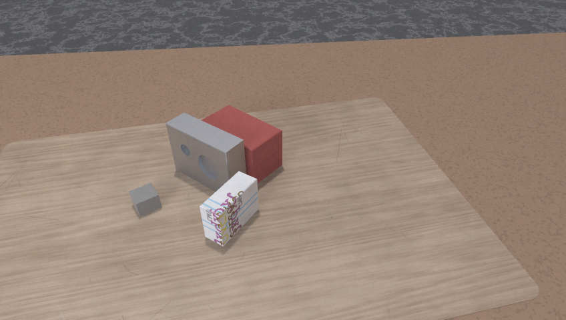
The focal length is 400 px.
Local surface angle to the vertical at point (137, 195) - 90°
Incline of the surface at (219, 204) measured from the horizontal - 0°
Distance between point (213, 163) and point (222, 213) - 7.5 centimeters
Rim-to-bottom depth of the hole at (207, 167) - 0.4 centimeters
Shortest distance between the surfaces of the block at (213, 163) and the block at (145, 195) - 4.1 centimeters
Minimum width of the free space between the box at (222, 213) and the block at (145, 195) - 6.2 centimeters
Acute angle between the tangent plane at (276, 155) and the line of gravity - 0°
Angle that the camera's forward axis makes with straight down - 51°
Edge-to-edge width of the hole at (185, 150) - 1.4 centimeters
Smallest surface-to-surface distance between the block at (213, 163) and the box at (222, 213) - 0.9 centimeters
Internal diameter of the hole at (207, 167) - 2.8 centimeters
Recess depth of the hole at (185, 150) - 0.5 centimeters
